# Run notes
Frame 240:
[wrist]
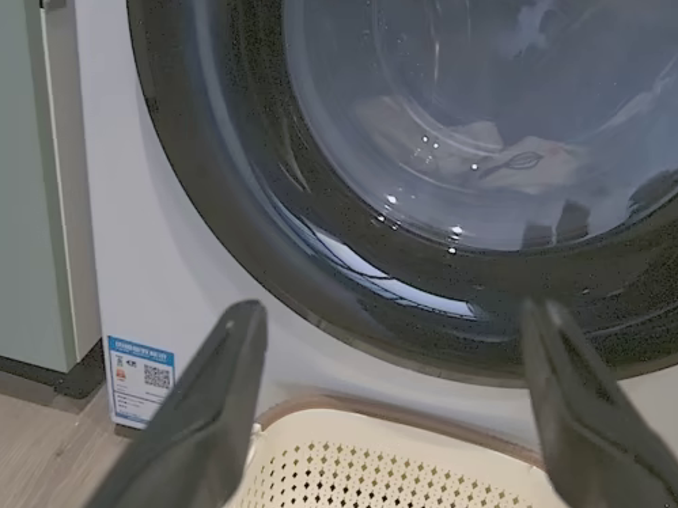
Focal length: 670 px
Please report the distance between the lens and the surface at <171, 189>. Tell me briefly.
Somewhere near 525 mm.
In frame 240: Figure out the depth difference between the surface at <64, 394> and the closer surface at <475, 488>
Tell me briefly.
Looks like 181 mm.
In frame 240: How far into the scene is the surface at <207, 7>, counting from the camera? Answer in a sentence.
The camera is 421 mm from the surface at <207, 7>.
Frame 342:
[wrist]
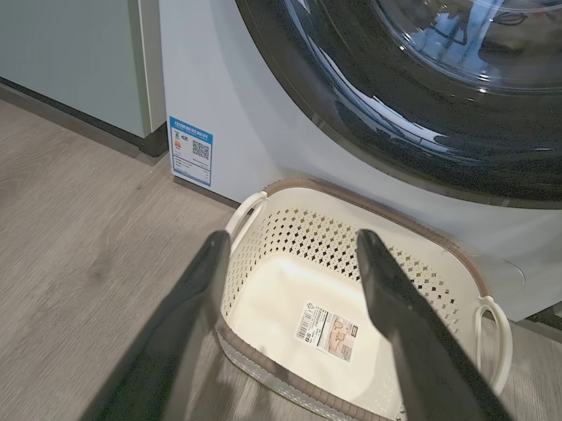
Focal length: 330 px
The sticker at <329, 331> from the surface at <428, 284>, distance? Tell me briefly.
Looks like 147 mm.
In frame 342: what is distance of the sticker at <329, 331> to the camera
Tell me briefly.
454 mm or so.
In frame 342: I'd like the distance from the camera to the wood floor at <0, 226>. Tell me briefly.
Close to 479 mm.
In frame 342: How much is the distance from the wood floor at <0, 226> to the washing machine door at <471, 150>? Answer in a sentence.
I'd say 612 mm.
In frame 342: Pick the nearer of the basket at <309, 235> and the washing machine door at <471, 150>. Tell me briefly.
The washing machine door.
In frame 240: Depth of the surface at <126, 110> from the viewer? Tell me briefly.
Depth: 498 mm.
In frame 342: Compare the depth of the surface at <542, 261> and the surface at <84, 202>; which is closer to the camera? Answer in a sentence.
The surface at <542, 261> is nearer.
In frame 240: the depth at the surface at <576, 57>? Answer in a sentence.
The surface at <576, 57> sits about 408 mm away.
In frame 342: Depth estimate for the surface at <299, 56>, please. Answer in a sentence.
It's 285 mm away.
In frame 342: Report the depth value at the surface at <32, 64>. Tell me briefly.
Approximately 464 mm.
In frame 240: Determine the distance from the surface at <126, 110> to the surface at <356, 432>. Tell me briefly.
Best guess: 331 mm.
